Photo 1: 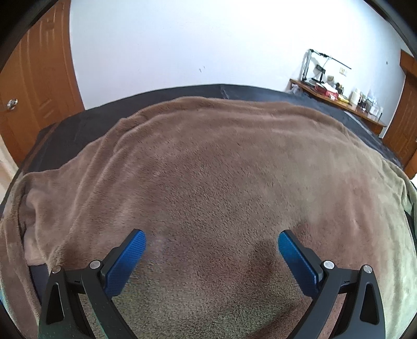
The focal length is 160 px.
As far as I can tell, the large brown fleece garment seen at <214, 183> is 15 cm from the camera.
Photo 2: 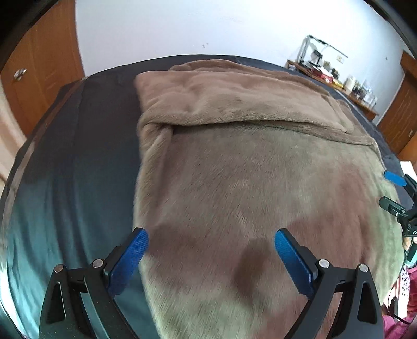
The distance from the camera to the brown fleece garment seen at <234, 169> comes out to 15 cm.
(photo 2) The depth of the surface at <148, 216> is 12 cm.
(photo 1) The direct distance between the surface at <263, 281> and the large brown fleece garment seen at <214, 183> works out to 10 cm.
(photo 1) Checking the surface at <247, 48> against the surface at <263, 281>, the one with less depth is the surface at <263, 281>.
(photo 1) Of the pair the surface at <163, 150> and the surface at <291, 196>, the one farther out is the surface at <163, 150>.
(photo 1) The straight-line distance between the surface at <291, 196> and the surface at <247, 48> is 151 cm.
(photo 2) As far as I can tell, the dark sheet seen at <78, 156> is 15 cm from the camera.
